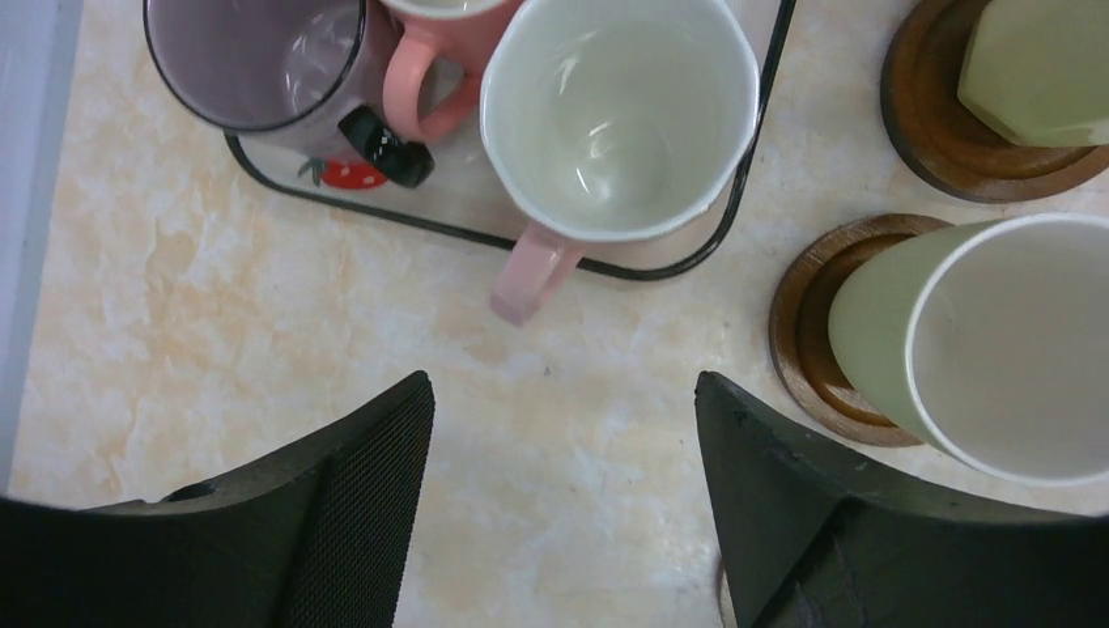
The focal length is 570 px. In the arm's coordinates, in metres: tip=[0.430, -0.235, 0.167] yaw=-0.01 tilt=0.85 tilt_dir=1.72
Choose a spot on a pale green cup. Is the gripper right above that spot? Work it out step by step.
Pale green cup: pixel (968, 319)
Spot straight below the gripper: (612, 343)
Gap right in the image ≈ 0.157 m
Gap up in the image ≈ 0.015 m
Image right, in the arm's axes = (cos(yaw), sin(yaw)) = (cos(-0.01), sin(-0.01)) = (1.000, -0.010)
Image up, in the arm's axes = (-sin(yaw), cos(yaw)) = (0.010, 1.000)
Move = gap right × image right + gap up × image up = 0.157 × (1.000, -0.010) + 0.015 × (0.010, 1.000) = (0.157, 0.013) m
New position = tip + move = (0.430, -0.235) + (0.157, 0.013) = (0.587, -0.222) m
Distance to move = √(0.157² + 0.013²) = 0.158 m
Lined up (within 0.02 m)? 0.158 ≥ 0.02, so no
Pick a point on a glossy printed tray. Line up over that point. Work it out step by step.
Glossy printed tray: pixel (459, 206)
Spot straight below the gripper: (612, 343)
Gap right in the image ≈ -0.079 m
Gap up in the image ≈ 0.071 m
Image right, in the arm's axes = (cos(yaw), sin(yaw)) = (cos(-0.01), sin(-0.01)) = (1.000, -0.010)
Image up, in the arm's axes = (-sin(yaw), cos(yaw)) = (0.010, 1.000)
Move = gap right × image right + gap up × image up = -0.079 × (1.000, -0.010) + 0.071 × (0.010, 1.000) = (-0.078, 0.072) m
New position = tip + move = (0.430, -0.235) + (-0.078, 0.072) = (0.352, -0.163) m
Distance to move = √((-0.078)² + 0.072²) = 0.106 m
Lined up before moving (within 0.02 m)? 0.106 ≥ 0.02, so no
